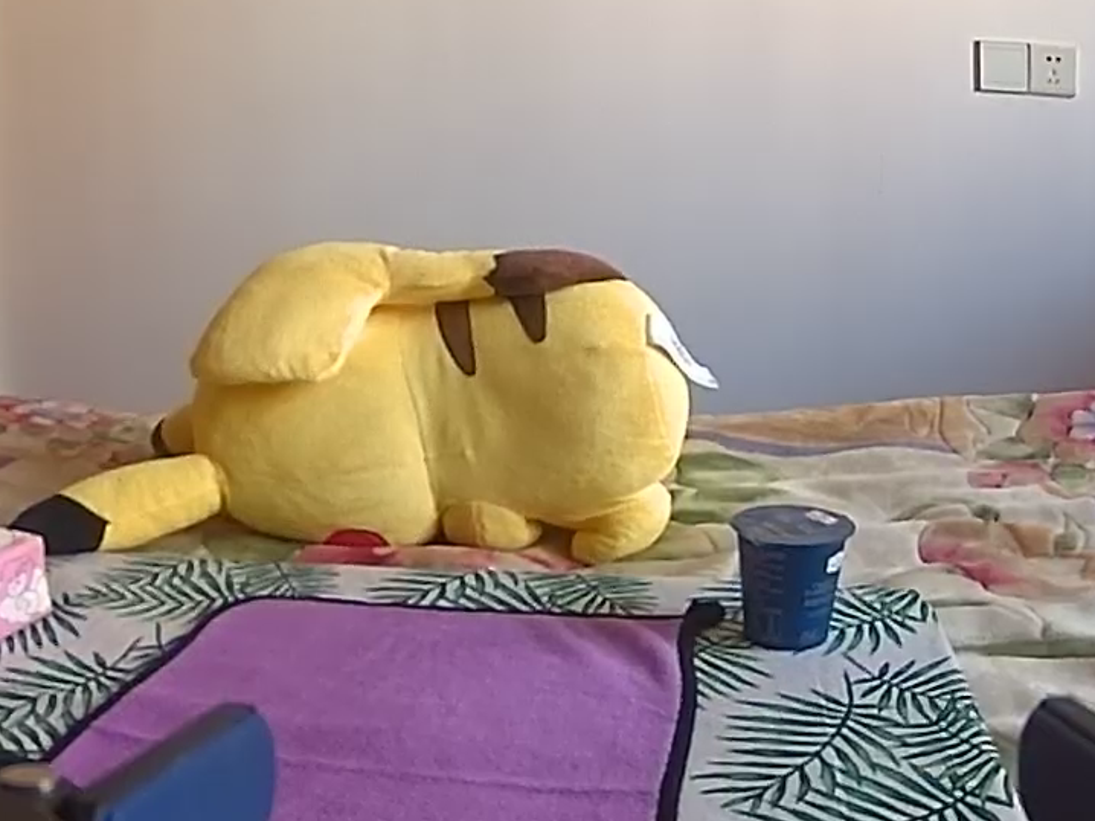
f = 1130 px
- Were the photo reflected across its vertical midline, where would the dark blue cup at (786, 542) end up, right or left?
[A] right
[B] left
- [B] left
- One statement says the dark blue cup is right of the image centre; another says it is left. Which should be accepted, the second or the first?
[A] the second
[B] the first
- [B] the first
